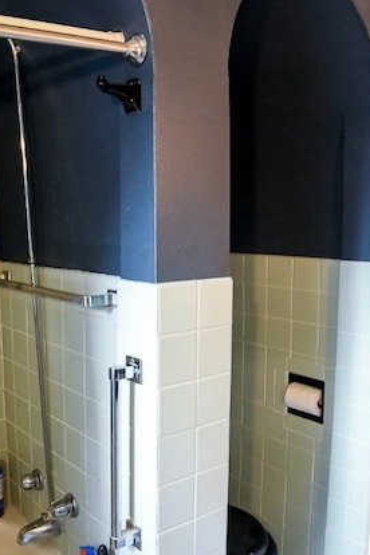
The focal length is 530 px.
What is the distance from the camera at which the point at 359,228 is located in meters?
1.69

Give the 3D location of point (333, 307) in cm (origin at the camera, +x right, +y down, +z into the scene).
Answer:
(45, 10, 181)

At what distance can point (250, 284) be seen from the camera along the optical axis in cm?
210

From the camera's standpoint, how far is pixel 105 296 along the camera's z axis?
132cm

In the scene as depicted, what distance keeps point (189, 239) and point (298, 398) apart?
3.01 feet

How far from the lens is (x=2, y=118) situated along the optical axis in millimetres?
1705

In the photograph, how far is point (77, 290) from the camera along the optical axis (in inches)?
58.9

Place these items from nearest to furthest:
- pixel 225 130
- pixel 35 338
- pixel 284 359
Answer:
pixel 225 130 < pixel 35 338 < pixel 284 359

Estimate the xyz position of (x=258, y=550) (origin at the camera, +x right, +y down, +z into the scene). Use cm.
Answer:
(21, 85, 171)

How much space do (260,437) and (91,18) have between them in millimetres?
1562

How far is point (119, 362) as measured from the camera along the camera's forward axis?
1290mm

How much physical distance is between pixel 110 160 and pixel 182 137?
0.25 m

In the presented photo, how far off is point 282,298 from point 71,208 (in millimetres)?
855

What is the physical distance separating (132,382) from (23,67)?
979 mm

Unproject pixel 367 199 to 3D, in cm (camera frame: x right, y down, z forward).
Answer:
(51, -22, 166)

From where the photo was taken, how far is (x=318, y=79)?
1728mm

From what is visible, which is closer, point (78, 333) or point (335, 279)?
point (78, 333)

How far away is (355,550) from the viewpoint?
5.75ft

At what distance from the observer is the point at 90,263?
1.45 m

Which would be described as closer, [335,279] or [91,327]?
[91,327]

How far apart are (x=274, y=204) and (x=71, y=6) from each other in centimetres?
101

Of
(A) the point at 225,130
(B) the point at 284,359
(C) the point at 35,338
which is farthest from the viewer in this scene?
(B) the point at 284,359

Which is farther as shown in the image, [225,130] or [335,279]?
[335,279]
